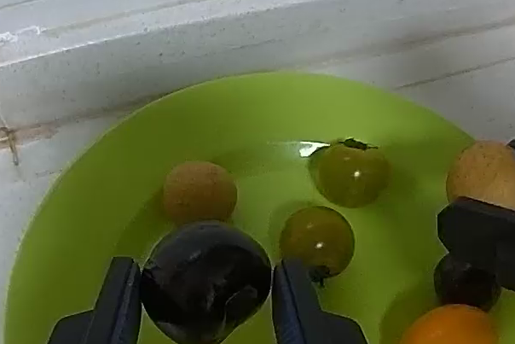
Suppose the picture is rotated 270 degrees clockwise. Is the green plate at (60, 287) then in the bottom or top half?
Bottom.
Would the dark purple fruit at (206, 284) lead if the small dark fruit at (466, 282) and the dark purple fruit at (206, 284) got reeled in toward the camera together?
Yes.
